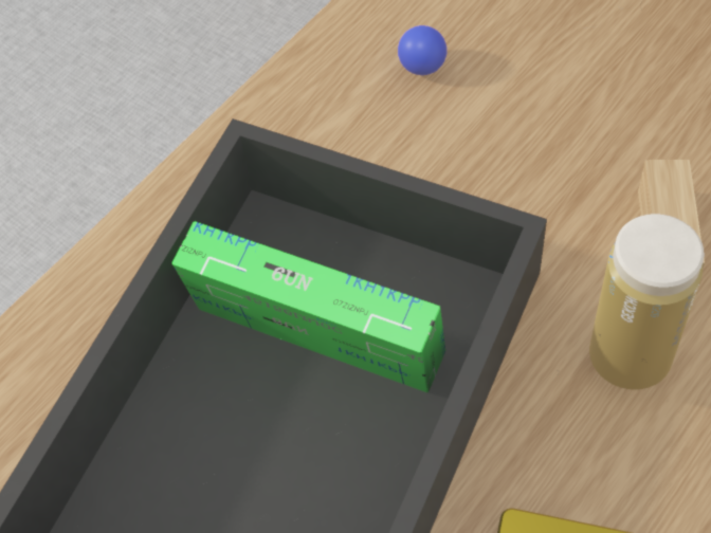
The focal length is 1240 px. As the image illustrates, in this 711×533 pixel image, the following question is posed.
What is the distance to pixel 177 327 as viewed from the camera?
958 millimetres

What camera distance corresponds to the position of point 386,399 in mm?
915

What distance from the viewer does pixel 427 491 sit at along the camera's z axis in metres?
0.80

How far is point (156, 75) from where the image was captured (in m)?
2.32

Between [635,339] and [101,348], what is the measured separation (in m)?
0.37

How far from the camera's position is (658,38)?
43.07 inches

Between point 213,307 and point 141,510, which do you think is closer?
point 141,510

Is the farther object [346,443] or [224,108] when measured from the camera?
[224,108]

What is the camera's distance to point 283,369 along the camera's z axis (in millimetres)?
933

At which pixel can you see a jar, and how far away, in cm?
[645, 300], 80.3 cm

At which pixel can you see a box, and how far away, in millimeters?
[313,306], 863 millimeters

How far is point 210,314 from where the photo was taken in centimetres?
96.3

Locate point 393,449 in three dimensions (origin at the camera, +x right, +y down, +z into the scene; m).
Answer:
(0.027, 0.132, 0.893)

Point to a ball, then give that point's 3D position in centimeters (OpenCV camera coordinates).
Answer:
[422,50], at (5.7, -18.4, 105.2)

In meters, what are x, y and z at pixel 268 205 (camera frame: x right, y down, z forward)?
(-0.072, -0.050, 1.016)

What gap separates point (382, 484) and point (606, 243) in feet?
0.89

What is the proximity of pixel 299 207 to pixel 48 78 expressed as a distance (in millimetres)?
1454

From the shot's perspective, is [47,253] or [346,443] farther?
[47,253]

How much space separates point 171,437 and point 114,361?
0.07m

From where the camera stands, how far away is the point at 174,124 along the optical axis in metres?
2.26
